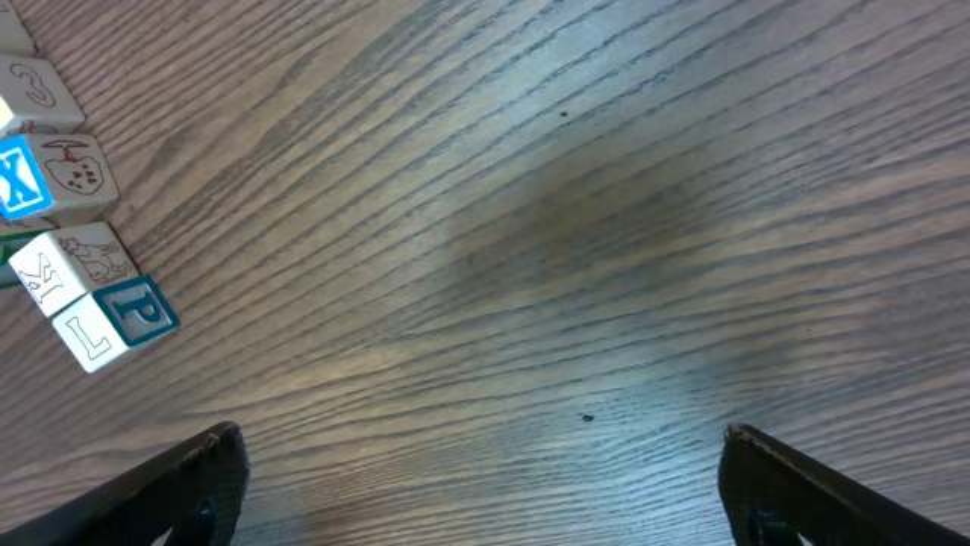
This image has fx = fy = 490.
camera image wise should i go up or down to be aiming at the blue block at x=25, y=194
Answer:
Up.
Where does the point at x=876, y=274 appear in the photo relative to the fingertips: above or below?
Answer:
Above.
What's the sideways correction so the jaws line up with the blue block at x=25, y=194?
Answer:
Left: 18.9 centimeters.
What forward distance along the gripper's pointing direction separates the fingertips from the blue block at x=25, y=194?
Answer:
12.3 centimeters.
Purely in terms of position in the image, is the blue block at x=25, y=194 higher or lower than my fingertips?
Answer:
Higher.
